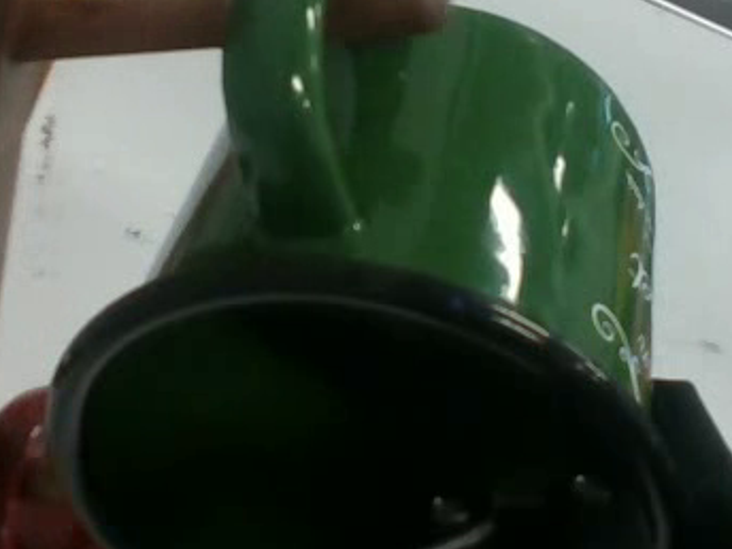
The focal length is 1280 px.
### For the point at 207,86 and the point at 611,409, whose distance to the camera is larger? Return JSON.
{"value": "point at 207,86"}

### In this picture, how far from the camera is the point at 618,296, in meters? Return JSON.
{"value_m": 0.161}

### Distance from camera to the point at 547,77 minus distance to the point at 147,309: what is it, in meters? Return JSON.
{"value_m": 0.037}

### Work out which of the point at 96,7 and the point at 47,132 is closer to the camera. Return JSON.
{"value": "point at 96,7"}

